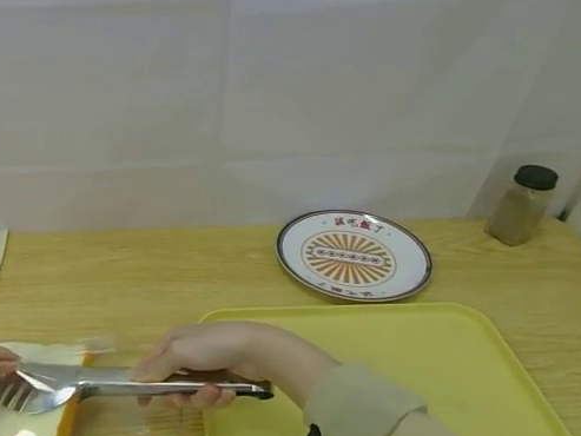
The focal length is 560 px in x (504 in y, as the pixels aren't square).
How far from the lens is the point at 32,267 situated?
0.61 metres

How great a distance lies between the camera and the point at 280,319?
0.56m

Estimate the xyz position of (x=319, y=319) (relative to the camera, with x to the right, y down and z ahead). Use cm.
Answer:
(2.6, 11.1, 56.9)

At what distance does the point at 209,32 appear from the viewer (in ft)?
1.76

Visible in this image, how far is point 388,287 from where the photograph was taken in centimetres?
66.1

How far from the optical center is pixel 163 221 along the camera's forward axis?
2.276 ft

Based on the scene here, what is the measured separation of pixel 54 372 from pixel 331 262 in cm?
35.8

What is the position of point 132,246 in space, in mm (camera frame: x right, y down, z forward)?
(-191, 39, 663)

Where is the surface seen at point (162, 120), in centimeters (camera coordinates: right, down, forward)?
(-13.6, -11.6, 58.8)

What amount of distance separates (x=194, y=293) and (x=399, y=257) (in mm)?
252

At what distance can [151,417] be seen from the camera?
1.579 ft

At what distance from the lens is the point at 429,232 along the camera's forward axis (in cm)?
76.0

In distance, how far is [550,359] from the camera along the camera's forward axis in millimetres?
612

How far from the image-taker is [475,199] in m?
0.78

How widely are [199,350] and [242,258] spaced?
0.26 metres
